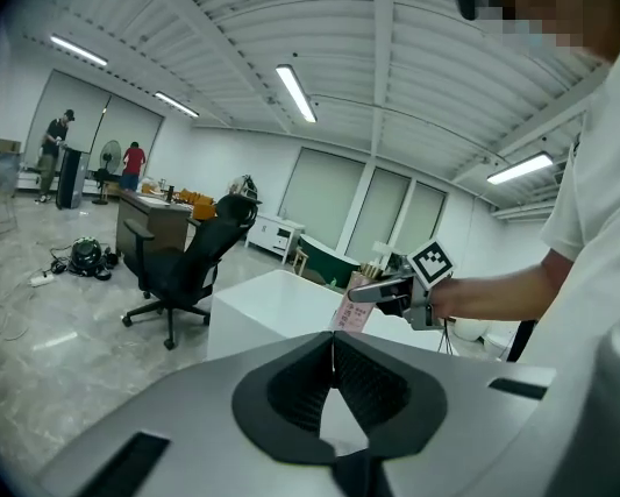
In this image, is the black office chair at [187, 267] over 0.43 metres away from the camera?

yes

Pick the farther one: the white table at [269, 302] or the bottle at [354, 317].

white table

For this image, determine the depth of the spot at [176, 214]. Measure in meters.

1.46

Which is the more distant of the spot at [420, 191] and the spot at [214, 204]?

spot at [214, 204]

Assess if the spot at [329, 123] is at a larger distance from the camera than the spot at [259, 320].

yes

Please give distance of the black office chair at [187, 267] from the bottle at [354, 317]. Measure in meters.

0.96

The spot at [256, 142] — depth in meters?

4.05

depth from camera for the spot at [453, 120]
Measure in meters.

1.54

